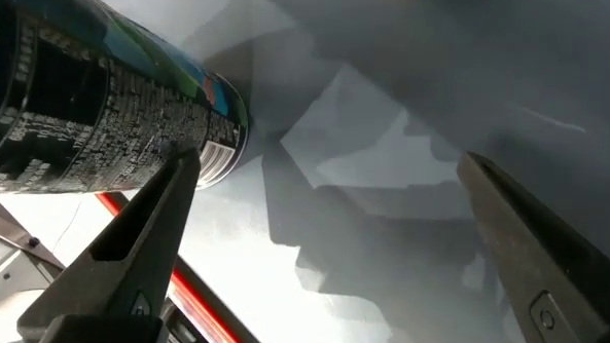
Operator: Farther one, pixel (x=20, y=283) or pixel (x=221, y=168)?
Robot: Pixel (x=20, y=283).
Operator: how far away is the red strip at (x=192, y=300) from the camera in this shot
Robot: 18.9 cm.
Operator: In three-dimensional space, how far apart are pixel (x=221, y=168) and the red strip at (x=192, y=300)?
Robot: 7.9 cm.
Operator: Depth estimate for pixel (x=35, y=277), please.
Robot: 33.4 cm.
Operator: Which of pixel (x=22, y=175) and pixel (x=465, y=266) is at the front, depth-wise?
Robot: Pixel (x=22, y=175).
